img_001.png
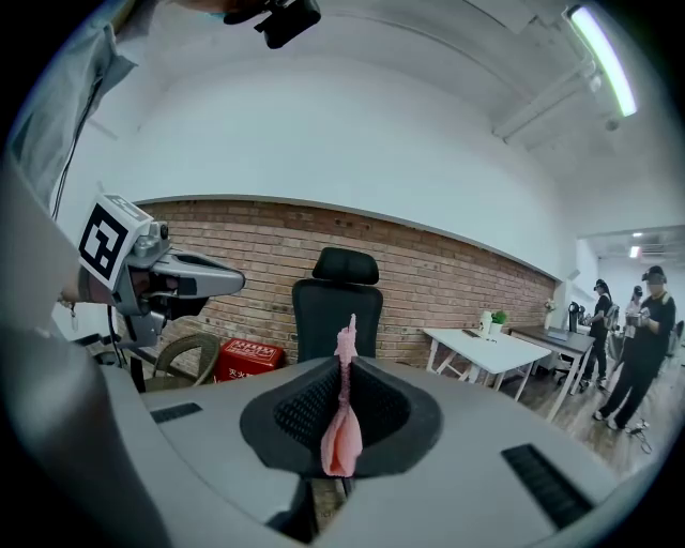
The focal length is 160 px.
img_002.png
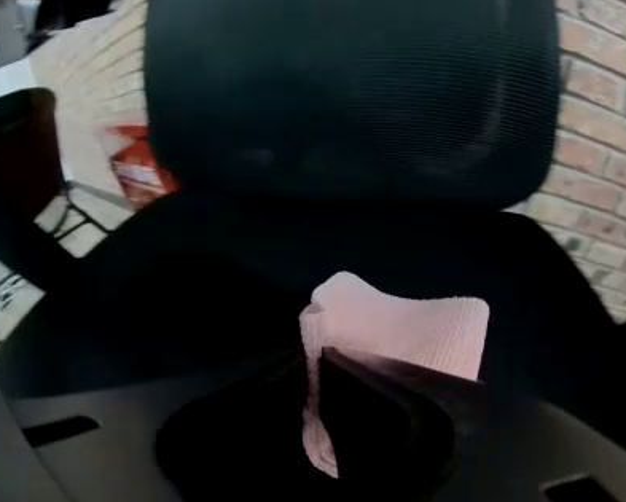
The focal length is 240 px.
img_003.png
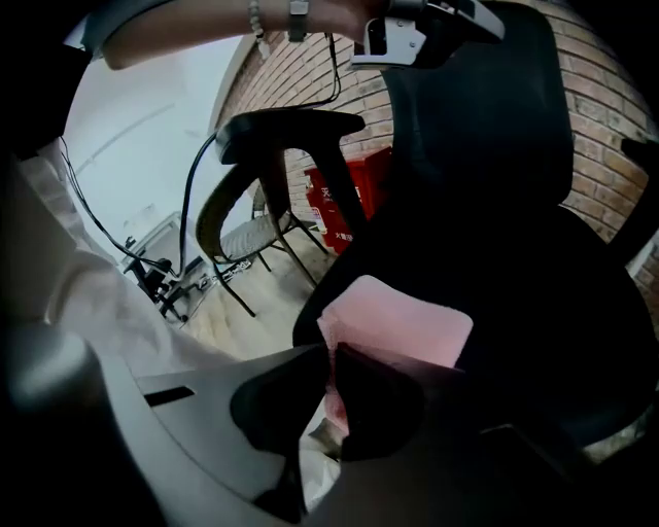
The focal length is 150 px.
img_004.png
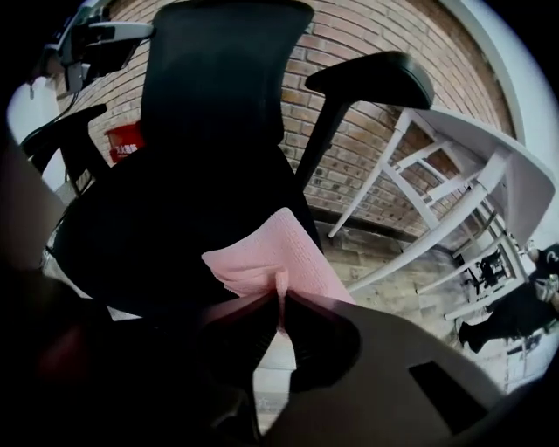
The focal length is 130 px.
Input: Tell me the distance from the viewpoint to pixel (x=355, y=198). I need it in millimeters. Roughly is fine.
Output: 632 mm.
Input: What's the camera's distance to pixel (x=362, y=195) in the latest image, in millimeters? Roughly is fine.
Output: 595 mm.
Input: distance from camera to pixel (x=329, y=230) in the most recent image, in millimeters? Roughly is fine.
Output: 910 mm.
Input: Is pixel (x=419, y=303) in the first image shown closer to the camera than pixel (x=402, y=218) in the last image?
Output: Nope.
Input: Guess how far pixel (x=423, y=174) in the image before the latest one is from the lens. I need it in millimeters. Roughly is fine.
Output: 326 mm.
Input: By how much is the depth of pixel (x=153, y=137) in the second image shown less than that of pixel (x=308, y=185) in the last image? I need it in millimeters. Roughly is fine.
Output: 499 mm.
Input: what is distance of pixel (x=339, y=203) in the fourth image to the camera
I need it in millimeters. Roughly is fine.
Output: 840 mm.
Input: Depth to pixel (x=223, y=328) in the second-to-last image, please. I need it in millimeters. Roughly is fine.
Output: 897 mm.
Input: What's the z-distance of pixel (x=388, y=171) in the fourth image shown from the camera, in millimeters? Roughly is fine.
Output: 417 mm.
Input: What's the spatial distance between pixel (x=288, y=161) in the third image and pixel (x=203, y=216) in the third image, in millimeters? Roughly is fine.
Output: 961 mm.
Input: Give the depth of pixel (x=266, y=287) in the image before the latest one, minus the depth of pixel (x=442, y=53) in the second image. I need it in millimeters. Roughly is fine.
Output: 901 mm.
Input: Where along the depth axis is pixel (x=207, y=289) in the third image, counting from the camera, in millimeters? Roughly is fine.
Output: 1384 mm.
